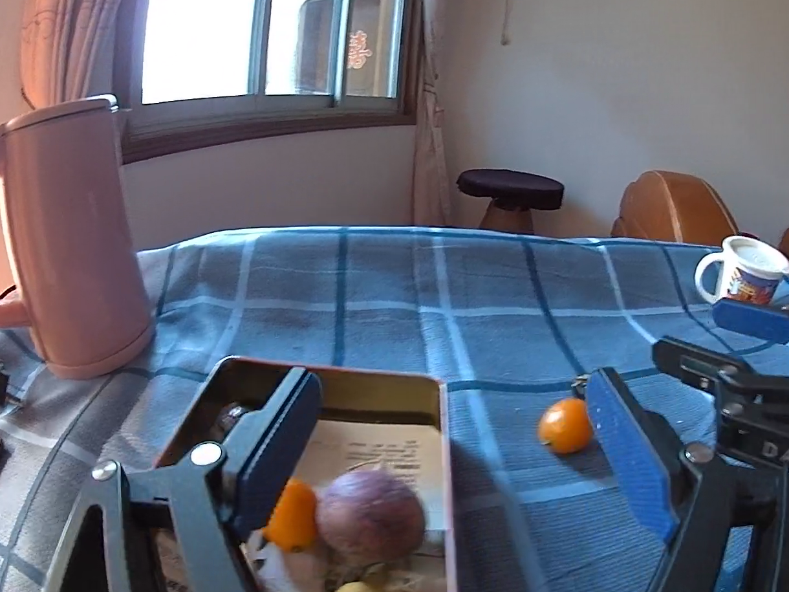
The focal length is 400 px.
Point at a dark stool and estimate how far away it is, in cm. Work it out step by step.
Location: (510, 193)
Opposite edges: (466, 195), (559, 208)
Apparent size = √((559 − 466)² + (208 − 195)²) = 94 px
Actual size ≈ 51.3 cm
Distance from the camera = focal length × actual size / apparent size = 400 × 51.3 / 94 = 218.3 cm
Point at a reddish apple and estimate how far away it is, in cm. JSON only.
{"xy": [372, 514], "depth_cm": 14.3}
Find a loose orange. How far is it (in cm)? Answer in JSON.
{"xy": [565, 426], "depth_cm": 23.2}
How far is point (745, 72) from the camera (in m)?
1.76
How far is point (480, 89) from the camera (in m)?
2.42
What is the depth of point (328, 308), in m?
0.36
